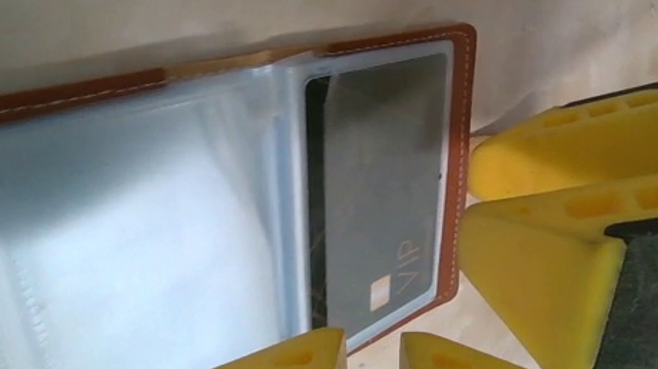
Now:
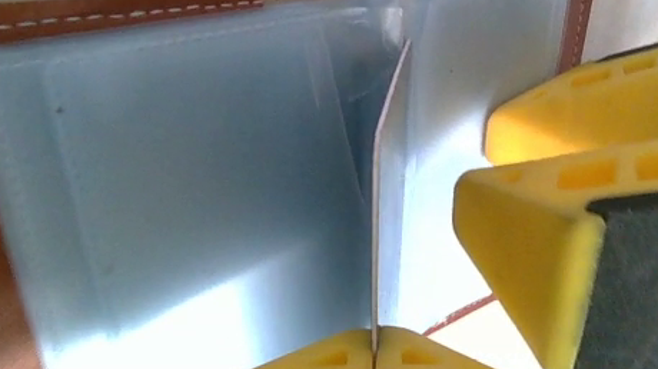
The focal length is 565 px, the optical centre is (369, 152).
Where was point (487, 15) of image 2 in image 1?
[385, 73]
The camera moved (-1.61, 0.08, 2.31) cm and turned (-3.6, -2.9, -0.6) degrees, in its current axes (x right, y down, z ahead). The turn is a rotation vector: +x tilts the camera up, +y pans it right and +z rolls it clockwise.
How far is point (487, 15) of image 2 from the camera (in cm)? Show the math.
In image 1: (385, 73)
Lens distortion: small
With the camera's turn undone = (385, 73) rotated by (3.6, 2.9, 0.6) degrees = (415, 36)
Parallax in x = 415 - 487 = -72 px
Pixels from centre = 415 - 369 = 46 px
Depth = (focal length * move right - pixels from centre * move ahead) / parallax = (565 * (-1.61) - 46 * 2.31) / (-72) = (-909.65 - 106.26) / (-72) = -1015.91 / (-72) = 14.1 cm
